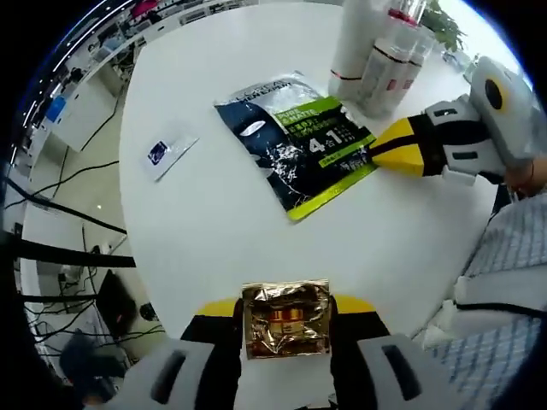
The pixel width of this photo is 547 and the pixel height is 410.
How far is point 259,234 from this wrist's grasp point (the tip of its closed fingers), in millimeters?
40

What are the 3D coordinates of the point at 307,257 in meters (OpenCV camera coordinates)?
(0.017, 0.029, 0.121)

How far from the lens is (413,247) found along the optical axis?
0.397 feet

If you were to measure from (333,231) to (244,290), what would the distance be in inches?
2.96

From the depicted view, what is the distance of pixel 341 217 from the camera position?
0.421 feet

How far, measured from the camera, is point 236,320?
0.082m

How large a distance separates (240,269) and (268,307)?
0.033m

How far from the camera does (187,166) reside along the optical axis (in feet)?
0.469

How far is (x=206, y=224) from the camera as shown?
13.0 centimetres

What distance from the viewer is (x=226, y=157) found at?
144 millimetres

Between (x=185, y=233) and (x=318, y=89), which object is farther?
(x=318, y=89)

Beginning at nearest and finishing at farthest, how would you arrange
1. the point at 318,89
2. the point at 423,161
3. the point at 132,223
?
the point at 423,161 → the point at 132,223 → the point at 318,89

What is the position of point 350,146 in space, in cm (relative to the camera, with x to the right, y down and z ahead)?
(6.2, -6.3, 14.6)

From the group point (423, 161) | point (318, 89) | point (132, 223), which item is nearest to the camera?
point (423, 161)

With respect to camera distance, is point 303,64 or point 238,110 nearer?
point 238,110

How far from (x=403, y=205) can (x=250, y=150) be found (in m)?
0.139

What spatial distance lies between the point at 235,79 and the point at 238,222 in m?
0.183

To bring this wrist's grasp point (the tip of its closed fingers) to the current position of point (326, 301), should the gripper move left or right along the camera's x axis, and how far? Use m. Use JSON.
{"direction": "right", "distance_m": 0.033}

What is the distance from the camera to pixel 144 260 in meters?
0.123

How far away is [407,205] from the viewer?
130 mm

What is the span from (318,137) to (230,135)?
80 millimetres

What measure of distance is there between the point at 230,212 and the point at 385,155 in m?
0.134

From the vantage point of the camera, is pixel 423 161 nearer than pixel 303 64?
Yes

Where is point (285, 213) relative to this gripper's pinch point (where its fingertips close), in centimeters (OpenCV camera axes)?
(0.5, -5.3, 0.7)

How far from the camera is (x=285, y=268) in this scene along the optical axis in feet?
0.392

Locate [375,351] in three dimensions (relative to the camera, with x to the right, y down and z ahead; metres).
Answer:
(0.037, 0.053, 0.048)

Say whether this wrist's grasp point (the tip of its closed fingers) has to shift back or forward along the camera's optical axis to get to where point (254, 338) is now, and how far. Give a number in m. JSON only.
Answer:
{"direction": "back", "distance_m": 0.023}
